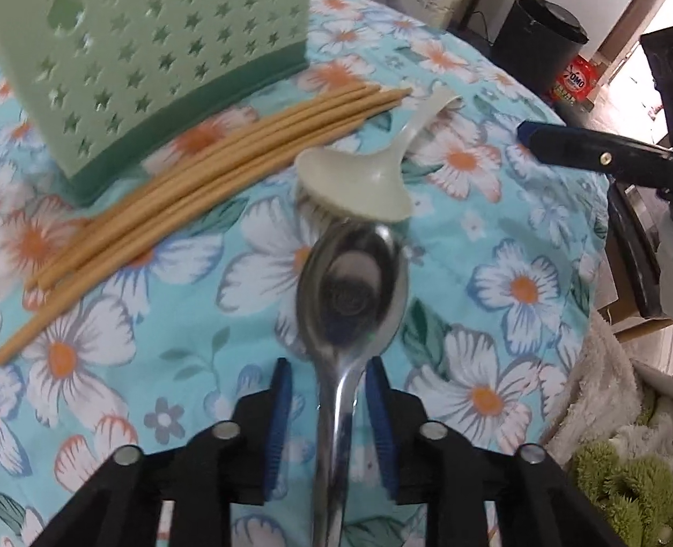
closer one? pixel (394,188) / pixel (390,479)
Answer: pixel (390,479)
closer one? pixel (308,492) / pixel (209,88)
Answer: pixel (308,492)
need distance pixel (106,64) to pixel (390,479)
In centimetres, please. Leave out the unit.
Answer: 18.8
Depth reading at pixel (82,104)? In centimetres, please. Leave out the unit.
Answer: 10.1
